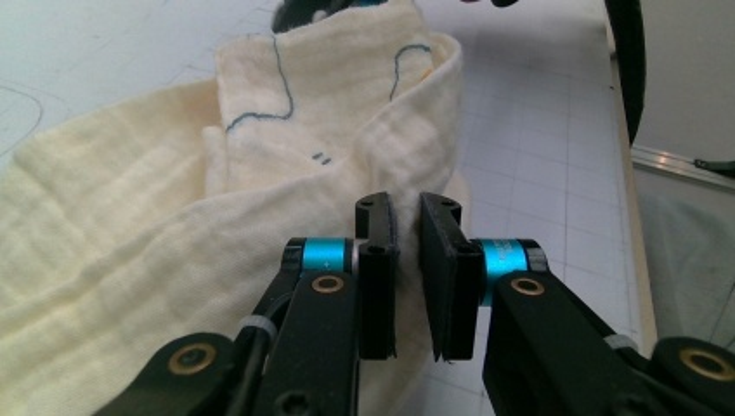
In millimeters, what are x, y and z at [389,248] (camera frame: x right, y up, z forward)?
(5, -9, 81)

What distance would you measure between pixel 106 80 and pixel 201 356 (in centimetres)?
21.4

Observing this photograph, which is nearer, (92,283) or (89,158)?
(92,283)

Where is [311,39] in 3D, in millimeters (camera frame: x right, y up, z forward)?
(-28, 84, 187)

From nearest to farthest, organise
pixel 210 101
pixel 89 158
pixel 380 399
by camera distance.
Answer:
pixel 380 399 < pixel 89 158 < pixel 210 101

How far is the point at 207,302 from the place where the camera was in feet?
0.368

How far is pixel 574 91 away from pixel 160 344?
24.1 centimetres

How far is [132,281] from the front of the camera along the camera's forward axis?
113 mm

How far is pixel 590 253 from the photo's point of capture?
152 mm

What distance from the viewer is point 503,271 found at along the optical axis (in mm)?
79

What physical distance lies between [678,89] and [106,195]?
118.0 cm

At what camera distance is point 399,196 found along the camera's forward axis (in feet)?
0.421

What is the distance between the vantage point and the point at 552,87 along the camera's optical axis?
0.223 meters

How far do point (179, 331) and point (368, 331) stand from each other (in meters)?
0.060

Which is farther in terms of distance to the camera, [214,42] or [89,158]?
[214,42]

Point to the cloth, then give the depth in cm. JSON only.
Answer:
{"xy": [130, 241], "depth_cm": 12.1}

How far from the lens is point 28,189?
5.97 inches

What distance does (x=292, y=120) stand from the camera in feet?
0.605
